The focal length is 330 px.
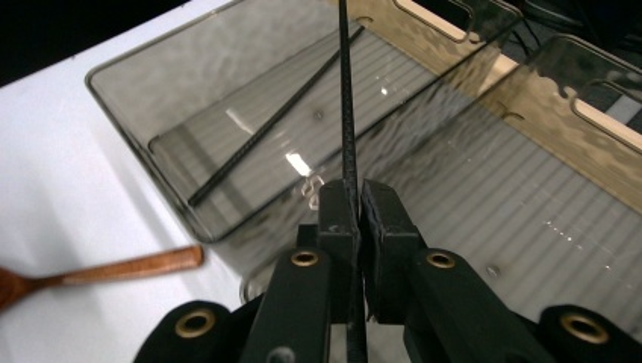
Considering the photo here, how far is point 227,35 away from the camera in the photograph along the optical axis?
0.261 meters

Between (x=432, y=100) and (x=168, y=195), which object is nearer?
(x=168, y=195)

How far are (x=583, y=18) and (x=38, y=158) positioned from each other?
160.8 centimetres

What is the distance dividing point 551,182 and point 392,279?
0.233m

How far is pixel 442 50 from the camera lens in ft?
0.962

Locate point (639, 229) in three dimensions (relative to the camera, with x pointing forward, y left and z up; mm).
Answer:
(224, -218, -33)

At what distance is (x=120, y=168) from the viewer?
0.266m

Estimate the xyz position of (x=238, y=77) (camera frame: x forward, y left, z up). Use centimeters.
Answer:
(29.6, 7.4, 9.3)

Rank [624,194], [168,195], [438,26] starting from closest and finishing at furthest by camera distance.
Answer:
[168,195] < [624,194] < [438,26]

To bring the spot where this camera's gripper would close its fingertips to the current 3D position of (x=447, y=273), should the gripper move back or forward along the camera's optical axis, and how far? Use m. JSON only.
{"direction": "back", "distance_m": 0.048}

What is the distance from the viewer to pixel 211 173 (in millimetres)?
261

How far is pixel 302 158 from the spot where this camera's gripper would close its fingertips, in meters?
0.155

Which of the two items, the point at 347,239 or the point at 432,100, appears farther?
the point at 432,100

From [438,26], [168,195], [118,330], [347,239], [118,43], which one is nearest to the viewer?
[347,239]

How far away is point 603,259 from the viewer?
215 millimetres

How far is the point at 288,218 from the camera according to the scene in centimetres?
18.1

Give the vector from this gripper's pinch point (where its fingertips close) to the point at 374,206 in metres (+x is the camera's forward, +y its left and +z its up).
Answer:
(-0.027, -0.005, 0.000)

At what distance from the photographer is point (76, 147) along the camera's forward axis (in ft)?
0.911

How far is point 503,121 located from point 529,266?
0.123 m

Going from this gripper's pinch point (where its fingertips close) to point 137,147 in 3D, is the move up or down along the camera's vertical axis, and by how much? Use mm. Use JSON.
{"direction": "up", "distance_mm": 26}

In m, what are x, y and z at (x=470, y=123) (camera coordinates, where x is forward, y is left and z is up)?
(0.222, -0.101, 0.039)

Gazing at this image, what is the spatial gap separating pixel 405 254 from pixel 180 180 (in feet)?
0.742

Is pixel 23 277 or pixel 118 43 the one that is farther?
pixel 118 43

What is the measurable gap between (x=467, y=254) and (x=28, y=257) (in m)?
0.306

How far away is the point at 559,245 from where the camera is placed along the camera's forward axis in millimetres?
221

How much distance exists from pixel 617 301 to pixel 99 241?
1.134 feet

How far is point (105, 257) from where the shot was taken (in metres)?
0.230
